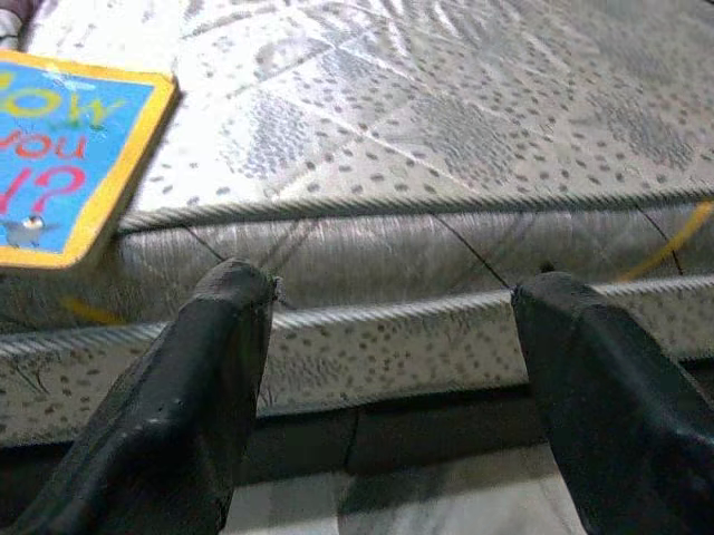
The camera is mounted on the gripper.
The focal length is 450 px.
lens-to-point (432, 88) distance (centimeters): 38
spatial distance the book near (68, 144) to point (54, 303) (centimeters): 9
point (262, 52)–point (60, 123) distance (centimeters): 18
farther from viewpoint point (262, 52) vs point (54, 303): point (262, 52)
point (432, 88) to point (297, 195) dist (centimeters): 18
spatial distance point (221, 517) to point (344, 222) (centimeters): 21
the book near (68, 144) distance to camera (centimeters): 27
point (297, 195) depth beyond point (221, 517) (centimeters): 20
